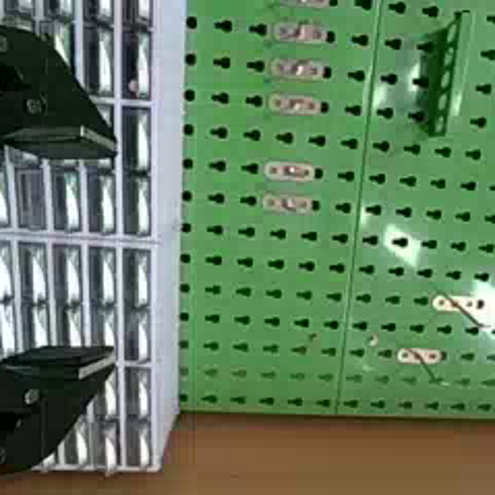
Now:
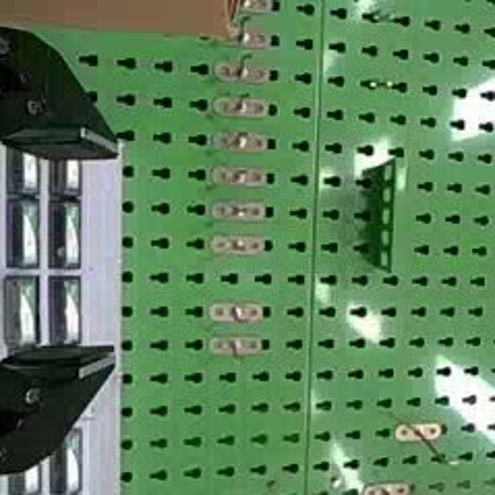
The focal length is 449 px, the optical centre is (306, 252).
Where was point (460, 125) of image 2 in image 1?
out of view
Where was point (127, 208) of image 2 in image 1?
[190, 60]
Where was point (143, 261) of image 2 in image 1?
[204, 115]
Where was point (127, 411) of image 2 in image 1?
[185, 257]
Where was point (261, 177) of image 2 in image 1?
[322, 34]
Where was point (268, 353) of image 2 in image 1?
[317, 213]
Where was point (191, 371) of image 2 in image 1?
[245, 225]
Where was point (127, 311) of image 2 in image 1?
[188, 163]
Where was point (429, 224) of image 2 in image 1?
[489, 95]
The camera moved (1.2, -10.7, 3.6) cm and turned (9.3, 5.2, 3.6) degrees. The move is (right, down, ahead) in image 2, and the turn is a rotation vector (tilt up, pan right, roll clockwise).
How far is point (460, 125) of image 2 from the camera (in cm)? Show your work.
In image 1: out of view, so can't triangulate
Estimated depth ~ 78.2 cm
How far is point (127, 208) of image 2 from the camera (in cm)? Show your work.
In image 1: (190, 60)
Lens distortion: small
Corrected for the turn = (190, 60) rotated by (-9.3, -5.2, -3.6) degrees = (143, 146)
Parallax in y = 146 - 208 = -62 px
Pixels from centre = 146 - 252 = -106 px
Depth = (focal length * move down - pixels from centre * move ahead) / parallax = (449 * (-10.7) - (-106) * 3.6) / (-62) = (-4804.3 - (-381.6)) / (-62) = -4422.7 / (-62) = 71.3 cm
